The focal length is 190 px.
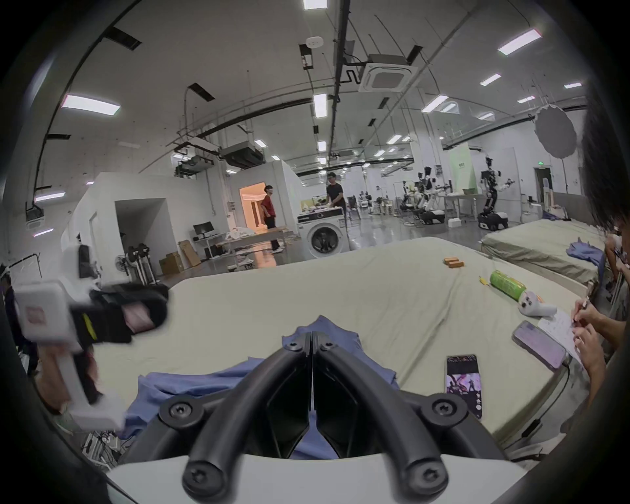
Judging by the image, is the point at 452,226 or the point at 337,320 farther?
the point at 452,226

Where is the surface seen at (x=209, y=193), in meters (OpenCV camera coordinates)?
(-4.160, -2.315, 6.327)

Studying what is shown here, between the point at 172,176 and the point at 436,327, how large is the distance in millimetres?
7721

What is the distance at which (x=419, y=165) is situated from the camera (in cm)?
604.1

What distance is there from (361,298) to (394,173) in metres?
8.354

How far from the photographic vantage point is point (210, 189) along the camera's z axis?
20.665 ft

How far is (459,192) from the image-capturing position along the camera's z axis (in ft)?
13.473

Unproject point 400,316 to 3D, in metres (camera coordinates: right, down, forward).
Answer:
(0.239, 0.181, 0.473)

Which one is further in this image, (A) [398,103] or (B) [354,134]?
(B) [354,134]

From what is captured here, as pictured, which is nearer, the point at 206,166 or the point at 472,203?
the point at 472,203

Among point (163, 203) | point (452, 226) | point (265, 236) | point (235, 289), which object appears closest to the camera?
point (235, 289)

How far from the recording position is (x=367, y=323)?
0.488 m

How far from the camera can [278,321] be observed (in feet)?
1.917

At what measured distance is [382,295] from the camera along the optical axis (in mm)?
609

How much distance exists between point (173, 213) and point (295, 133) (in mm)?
6264

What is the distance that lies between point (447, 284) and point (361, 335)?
1.252ft

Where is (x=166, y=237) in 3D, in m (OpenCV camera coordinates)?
(-4.697, -0.468, 4.682)

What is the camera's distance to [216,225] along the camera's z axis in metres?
6.581

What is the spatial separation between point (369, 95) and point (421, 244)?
26.267 feet

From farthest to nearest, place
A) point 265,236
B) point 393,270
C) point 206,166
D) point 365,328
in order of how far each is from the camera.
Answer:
point 206,166
point 265,236
point 393,270
point 365,328

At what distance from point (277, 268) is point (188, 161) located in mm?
6509

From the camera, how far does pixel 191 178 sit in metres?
5.900

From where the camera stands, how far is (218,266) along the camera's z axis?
456.1 cm
